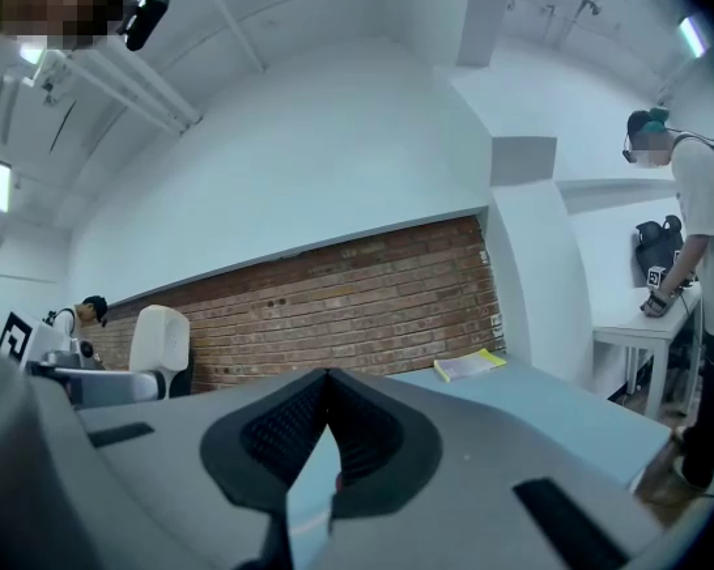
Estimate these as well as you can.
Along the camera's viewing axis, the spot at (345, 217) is 830 mm out.
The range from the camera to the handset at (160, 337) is 115 mm.
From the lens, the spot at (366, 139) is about 847 mm away.
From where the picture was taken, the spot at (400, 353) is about 900 mm away.
